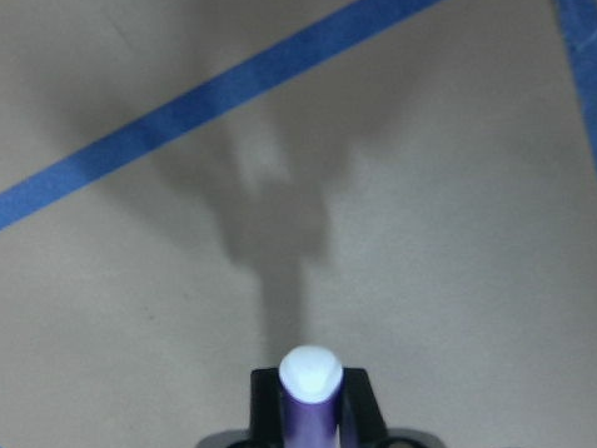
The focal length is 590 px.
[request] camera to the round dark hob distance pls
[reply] Not visible
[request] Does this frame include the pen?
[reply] Yes
